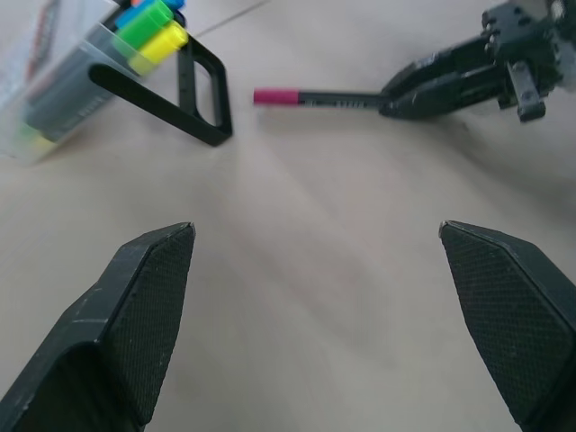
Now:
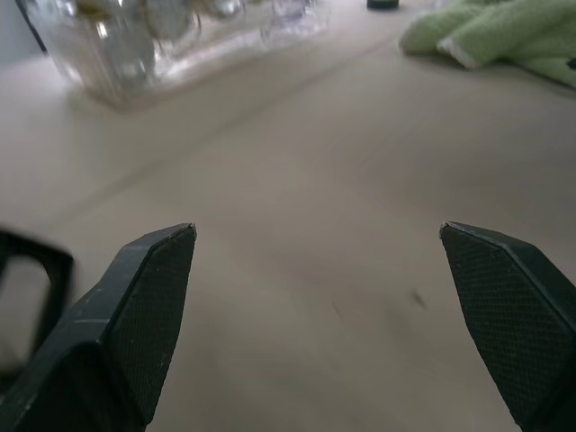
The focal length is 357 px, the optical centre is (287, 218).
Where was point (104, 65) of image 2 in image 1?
out of view
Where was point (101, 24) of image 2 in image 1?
out of view
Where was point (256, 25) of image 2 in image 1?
out of view
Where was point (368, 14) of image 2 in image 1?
out of view
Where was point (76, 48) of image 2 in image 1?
out of view
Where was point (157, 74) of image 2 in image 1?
out of view
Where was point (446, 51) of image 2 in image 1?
out of view
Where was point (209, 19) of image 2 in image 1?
out of view
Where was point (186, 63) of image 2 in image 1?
out of view
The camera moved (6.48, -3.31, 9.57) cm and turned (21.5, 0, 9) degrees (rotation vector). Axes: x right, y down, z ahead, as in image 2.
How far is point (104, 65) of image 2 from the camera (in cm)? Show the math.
In image 1: out of view, so can't triangulate
Depth ~ 31.0 cm
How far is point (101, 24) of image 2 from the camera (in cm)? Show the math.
In image 1: out of view, so can't triangulate
Depth ~ 30.0 cm
